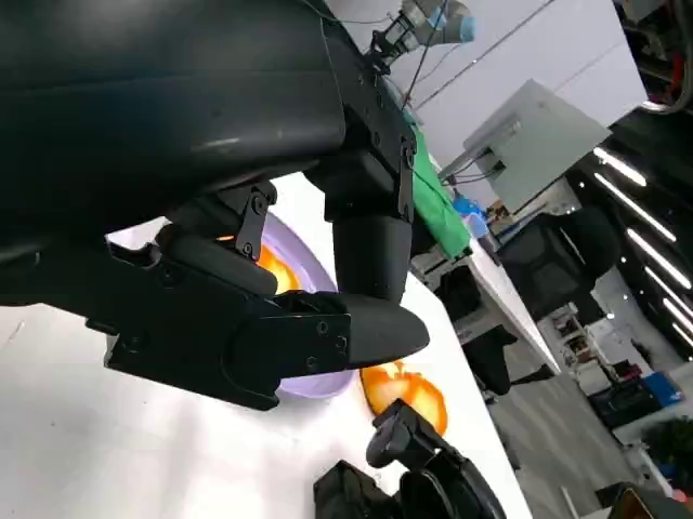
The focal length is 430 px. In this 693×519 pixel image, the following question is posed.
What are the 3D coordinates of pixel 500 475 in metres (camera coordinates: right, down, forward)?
(0.201, 0.292, 0.573)

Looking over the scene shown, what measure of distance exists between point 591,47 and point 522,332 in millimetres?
1584

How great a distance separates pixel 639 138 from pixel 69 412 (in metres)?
5.83

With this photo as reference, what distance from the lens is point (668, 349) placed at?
5.30m

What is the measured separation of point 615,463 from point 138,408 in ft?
20.02

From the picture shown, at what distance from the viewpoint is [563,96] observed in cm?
216.9

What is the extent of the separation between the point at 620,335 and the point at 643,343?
0.27 metres

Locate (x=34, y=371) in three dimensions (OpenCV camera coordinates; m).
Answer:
(-0.143, 0.050, 0.189)

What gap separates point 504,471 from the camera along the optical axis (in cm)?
58.9

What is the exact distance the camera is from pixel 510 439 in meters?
2.81

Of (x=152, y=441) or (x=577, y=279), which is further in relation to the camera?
(x=577, y=279)

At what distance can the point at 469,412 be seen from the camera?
0.62 m

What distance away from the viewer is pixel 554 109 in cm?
140.1

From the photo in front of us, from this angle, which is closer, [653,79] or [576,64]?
[576,64]

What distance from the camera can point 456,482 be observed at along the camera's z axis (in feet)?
0.82

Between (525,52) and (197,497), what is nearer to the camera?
(197,497)

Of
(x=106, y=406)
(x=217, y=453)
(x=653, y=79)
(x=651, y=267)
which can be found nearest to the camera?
(x=106, y=406)

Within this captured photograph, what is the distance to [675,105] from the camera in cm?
409.6

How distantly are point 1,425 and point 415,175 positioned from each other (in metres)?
0.88

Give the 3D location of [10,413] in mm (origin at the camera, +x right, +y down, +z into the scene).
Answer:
(-140, 63, 173)

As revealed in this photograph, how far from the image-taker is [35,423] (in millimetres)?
178

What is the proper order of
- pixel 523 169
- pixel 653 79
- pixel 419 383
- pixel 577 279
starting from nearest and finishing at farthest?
1. pixel 419 383
2. pixel 523 169
3. pixel 577 279
4. pixel 653 79

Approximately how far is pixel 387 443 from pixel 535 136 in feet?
4.57
